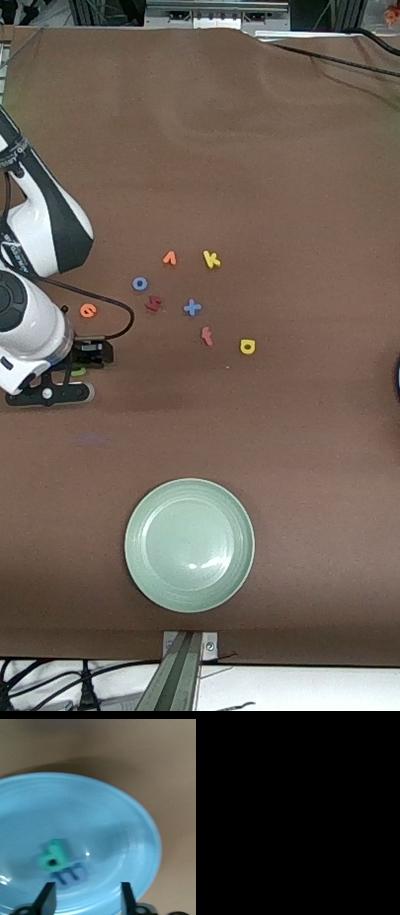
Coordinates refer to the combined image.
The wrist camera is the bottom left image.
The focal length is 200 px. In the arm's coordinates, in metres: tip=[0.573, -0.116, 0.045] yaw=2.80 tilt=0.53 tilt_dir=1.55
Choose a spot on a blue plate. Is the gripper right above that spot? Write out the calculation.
Blue plate: pixel (130, 819)
Going straight down, the gripper lands at: (82, 854)
Error right in the picture: about 0.045 m
Error up in the picture: about 0.040 m
Picture right, in the arm's axes = (cos(yaw), sin(yaw)) = (cos(2.80), sin(2.80)) = (-0.942, 0.335)
Picture up, in the arm's axes = (-sin(yaw), cos(yaw)) = (-0.335, -0.942)
Move = error right * picture right + error up * picture up = 0.045 * (-0.942, 0.335) + 0.040 * (-0.335, -0.942) = (-0.056, -0.023) m
Goal = tip + move = (0.573, -0.116) + (-0.056, -0.023) = (0.517, -0.139) m
Length of the move = sqrt((-0.056)^2 + (-0.023)^2) = 0.061 m
Lined up (within 0.02 m)? 0.061 >= 0.02, so no
